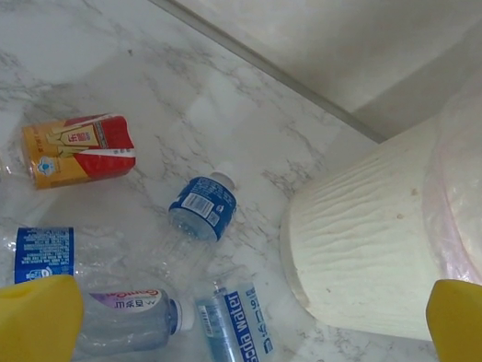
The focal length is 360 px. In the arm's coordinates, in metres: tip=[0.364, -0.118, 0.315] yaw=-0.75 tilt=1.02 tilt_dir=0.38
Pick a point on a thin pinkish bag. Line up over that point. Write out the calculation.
Thin pinkish bag: pixel (473, 196)
Going straight down, the gripper lands at: (67, 310)
Error right in the picture ≈ 0.216 m
Error up in the picture ≈ 0.079 m
Picture right, in the arm's axes = (cos(yaw), sin(yaw)) = (cos(-0.75), sin(-0.75)) = (0.732, -0.682)
Picture up, in the arm's axes = (-sin(yaw), cos(yaw)) = (0.682, 0.732)
Move = error right × picture right + error up × picture up = 0.216 × (0.732, -0.682) + 0.079 × (0.682, 0.732) = (0.212, -0.089) m
New position = tip + move = (0.364, -0.118) + (0.212, -0.089) = (0.576, -0.207) m
Length of the move = √(0.212² + (-0.089)²) = 0.230 m
Lined up already (within 0.02 m)? 0.230 ≥ 0.02, so no
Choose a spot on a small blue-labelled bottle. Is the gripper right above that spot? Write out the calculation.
Small blue-labelled bottle: pixel (201, 208)
Going straight down, the gripper lands at: (67, 310)
Error right in the picture ≈ 0.099 m
Error up in the picture ≈ 0.101 m
Picture right, in the arm's axes = (cos(yaw), sin(yaw)) = (cos(-0.75), sin(-0.75)) = (0.732, -0.682)
Picture up, in the arm's axes = (-sin(yaw), cos(yaw)) = (0.682, 0.732)
Move = error right × picture right + error up × picture up = 0.099 × (0.732, -0.682) + 0.101 × (0.682, 0.732) = (0.141, 0.006) m
New position = tip + move = (0.364, -0.118) + (0.141, 0.006) = (0.505, -0.112) m
Length of the move = √(0.141² + 0.006²) = 0.141 m
Lined up (within 0.02 m)? 0.141 ≥ 0.02, so no
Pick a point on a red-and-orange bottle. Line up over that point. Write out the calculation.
Red-and-orange bottle: pixel (74, 148)
Going straight down, the gripper lands at: (67, 310)
Error right in the picture ≈ -0.027 m
Error up in the picture ≈ 0.135 m
Picture right, in the arm's axes = (cos(yaw), sin(yaw)) = (cos(-0.75), sin(-0.75)) = (0.732, -0.682)
Picture up, in the arm's axes = (-sin(yaw), cos(yaw)) = (0.682, 0.732)
Move = error right × picture right + error up × picture up = -0.027 × (0.732, -0.682) + 0.135 × (0.682, 0.732) = (0.072, 0.117) m
New position = tip + move = (0.364, -0.118) + (0.072, 0.117) = (0.436, -0.001) m
Length of the move = √(0.072² + 0.117²) = 0.137 m
Lined up already (within 0.02 m)? 0.137 ≥ 0.02, so no
